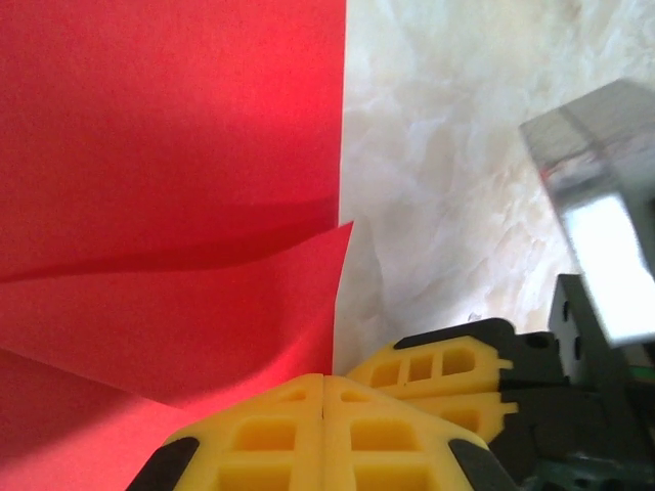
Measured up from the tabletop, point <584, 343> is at 0.06 m.
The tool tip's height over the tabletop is 0.03 m.
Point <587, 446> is 0.07 m above the tabletop.
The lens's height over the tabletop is 0.09 m.
